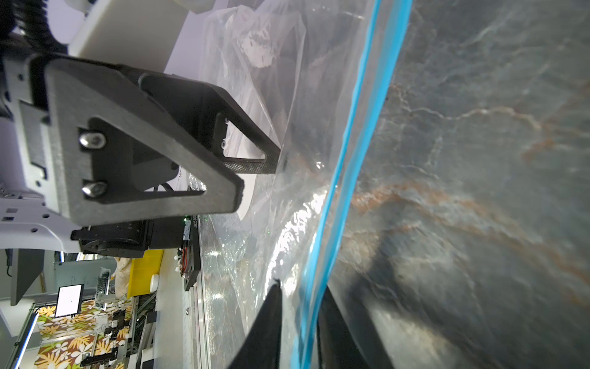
The depth of the surface at [175, 215] exceeds that of the surface at [489, 237] by 4.0 cm.
The depth of the surface at [92, 198] exceeds that of the surface at [450, 41] by 2.1 cm.
The depth of the surface at [296, 239] exceeds that of the surface at [417, 50] by 4.6 cm.
Measured in 3D, the distance from the surface at [175, 215] to the surface at [489, 237] is 12.2 cm.
From where the picture was taken, the surface at [80, 222] is about 9.8 cm away.
distance from the surface at [450, 41] to the surface at [92, 198] is roughly 16.2 cm
